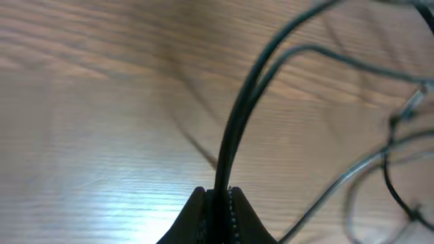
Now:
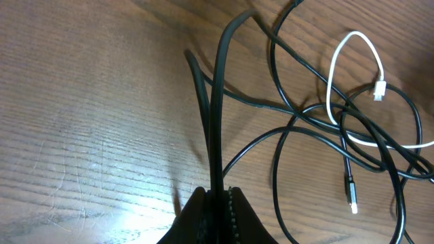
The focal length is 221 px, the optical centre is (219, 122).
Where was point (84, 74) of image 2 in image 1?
[42, 131]
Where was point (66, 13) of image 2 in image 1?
[21, 85]
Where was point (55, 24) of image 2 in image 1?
[12, 95]
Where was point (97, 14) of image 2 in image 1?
[47, 80]
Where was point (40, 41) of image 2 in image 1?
[0, 111]
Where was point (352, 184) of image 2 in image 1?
hidden
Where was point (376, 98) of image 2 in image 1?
hidden
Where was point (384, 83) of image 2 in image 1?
hidden
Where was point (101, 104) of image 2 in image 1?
[61, 154]
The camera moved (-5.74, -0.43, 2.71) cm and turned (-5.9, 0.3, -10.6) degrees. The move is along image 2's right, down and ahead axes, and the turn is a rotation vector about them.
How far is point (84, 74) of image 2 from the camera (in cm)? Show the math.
Match in image 1: (42, 131)
Lens distortion: small
Without the rotation = (42, 131) rotated by (5.9, -0.3, 10.6) degrees = (42, 75)
Disparity in x = 42 - 84 = -42 px
Pixels from centre = 42 - 219 = -177 px
Depth = (focal length * move right - pixels from centre * move ahead) / disparity = (221 * (-5.74) - (-177) * 2.71) / (-42) = (-1268.54 - (-479.67)) / (-42) = -788.87 / (-42) = 18.8 cm
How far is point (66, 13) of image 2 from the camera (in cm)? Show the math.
Match in image 1: (21, 85)
Lens distortion: small
Without the rotation = (21, 85) rotated by (5.9, -0.3, 10.6) degrees = (25, 23)
Disparity in x = 25 - 66 = -41 px
Pixels from centre = 25 - 219 = -194 px
Depth = (focal length * move right - pixels from centre * move ahead) / disparity = (221 * (-5.74) - (-194) * 2.71) / (-41) = (-1268.54 - (-525.74)) / (-41) = -742.8 / (-41) = 18.1 cm
